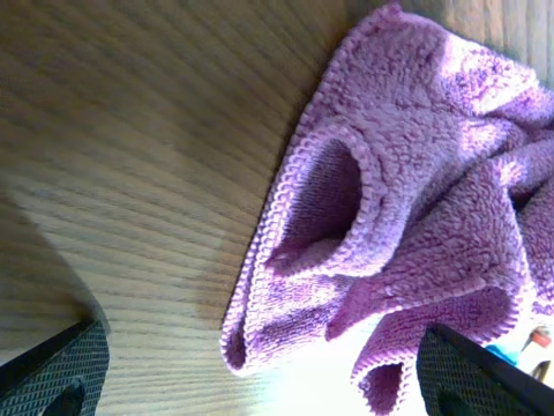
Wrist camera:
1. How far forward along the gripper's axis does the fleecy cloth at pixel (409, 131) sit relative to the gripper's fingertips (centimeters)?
2.9 centimetres
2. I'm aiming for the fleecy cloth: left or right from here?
right
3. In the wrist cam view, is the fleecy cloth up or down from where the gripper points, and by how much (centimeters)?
4.7 centimetres up
